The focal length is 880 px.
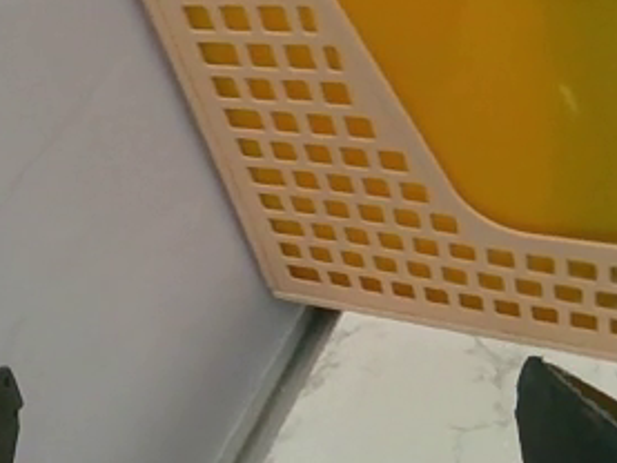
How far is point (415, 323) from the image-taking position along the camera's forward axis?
526mm

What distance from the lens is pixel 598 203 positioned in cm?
41.0

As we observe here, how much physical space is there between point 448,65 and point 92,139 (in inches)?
6.55

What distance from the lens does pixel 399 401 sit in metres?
0.49

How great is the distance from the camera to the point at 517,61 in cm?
37.1

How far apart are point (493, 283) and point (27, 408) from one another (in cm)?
24.8

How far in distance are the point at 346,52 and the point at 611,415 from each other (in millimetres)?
300

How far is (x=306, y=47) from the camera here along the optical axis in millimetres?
404

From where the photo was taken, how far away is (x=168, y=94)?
0.46 metres

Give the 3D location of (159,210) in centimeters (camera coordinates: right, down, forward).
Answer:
(-8.0, -1.1, 46.2)

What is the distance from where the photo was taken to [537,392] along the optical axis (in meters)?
0.14

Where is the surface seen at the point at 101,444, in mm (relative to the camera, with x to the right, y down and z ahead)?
(-108, 111, 445)

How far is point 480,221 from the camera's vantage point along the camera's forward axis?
44.2 centimetres

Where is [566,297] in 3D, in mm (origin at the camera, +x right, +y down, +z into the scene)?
(133, 34, 456)

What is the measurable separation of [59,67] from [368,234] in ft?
0.62

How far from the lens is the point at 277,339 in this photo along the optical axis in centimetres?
58.2

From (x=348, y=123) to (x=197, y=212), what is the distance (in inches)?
4.40
